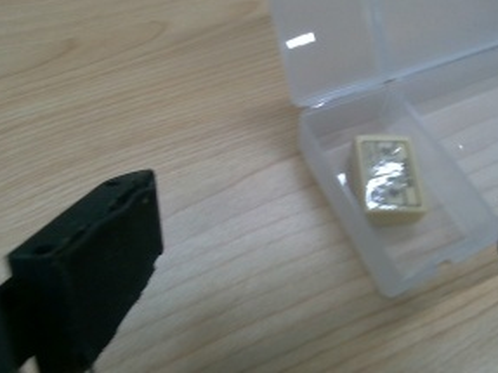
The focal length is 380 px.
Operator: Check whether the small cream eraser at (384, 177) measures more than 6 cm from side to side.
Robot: no
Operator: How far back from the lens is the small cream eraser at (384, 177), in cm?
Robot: about 14.2 cm
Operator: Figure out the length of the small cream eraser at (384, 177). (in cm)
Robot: about 3.5 cm
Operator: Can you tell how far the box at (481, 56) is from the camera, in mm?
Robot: about 175 mm
